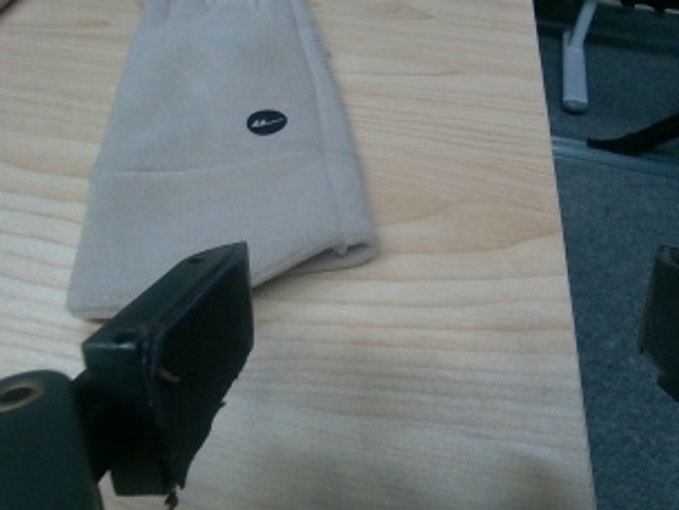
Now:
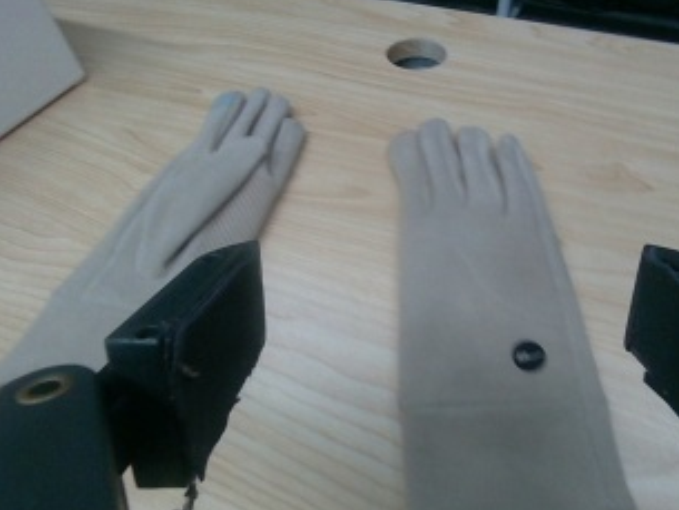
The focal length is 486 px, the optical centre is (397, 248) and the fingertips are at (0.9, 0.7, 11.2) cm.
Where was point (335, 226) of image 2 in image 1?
[57, 49]
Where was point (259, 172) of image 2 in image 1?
out of view
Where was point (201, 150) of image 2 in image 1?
out of view
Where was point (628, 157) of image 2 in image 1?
out of view
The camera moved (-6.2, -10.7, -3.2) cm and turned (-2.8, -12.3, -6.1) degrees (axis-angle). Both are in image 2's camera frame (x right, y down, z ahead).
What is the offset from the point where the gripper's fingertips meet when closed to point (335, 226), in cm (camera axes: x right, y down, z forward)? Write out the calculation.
Same point in image 1: (57, 49)
Lens distortion: small
Corrected for the turn = (57, 49) rotated by (2.8, 12.3, 6.1) degrees = (210, 17)
Parallax in y = 17 - 226 = -209 px
Pixels from centre = 17 - 248 = -231 px
Depth = (focal length * move down - pixels from centre * move ahead) / parallax = (486 * (-10.7) - (-231) * (-3.2)) / (-209) = (-5200.2 - 739.2) / (-209) = -5939.4 / (-209) = 28.4 cm
Right of the camera = (x - centre x) * depth / focal length = (335 - 397) * 28.4 / 486 = -3.6 cm
Down from the camera = (y - centre y) * depth / focal length = (226 - 248) * 28.4 / 486 = -1.3 cm
Offset = (right, down, depth) - fingertips = (-3.6, -1.3, 28.4) - (0.9, 0.7, 11.2) = (-4.5, -2.0, 17.2) cm
Is that point where the fingertips would close? no
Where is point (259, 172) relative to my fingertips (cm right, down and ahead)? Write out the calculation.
Same point in image 1: out of view, so can't triangulate
Estimated depth ~ 28.8 cm
Right of the camera = (x - centre x) * depth / focal length = (259 - 397) * 28.8 / 486 = -8.2 cm
Down from the camera = (y - centre y) * depth / focal length = (172 - 248) * 28.8 / 486 = -4.5 cm
Offset = (right, down, depth) - fingertips = (-8.2, -4.5, 28.8) - (0.9, 0.7, 11.2) = (-9.1, -5.2, 17.6) cm
Is that point where the fingertips would close? no
